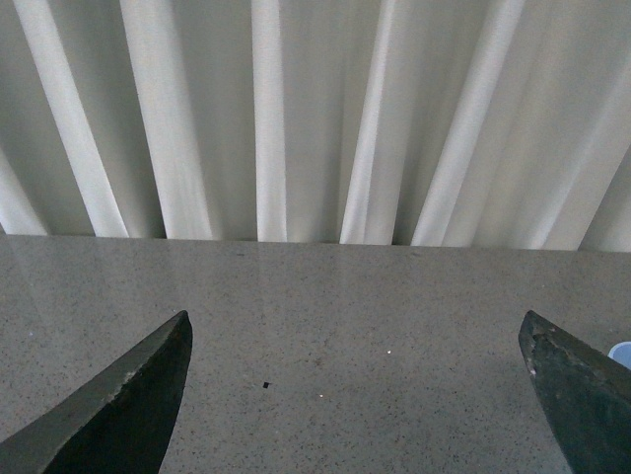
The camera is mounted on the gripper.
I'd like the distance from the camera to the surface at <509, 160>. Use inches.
22.9 inches, roughly.

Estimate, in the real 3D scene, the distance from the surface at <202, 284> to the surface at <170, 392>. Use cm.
Roughly 48.6 centimetres.

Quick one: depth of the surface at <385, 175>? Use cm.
Estimated at 57.1 centimetres.

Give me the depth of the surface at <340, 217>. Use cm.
The camera is 65.1 centimetres from the surface at <340, 217>.

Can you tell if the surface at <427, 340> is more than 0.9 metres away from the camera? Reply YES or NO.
NO

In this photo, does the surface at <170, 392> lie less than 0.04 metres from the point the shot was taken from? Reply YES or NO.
NO

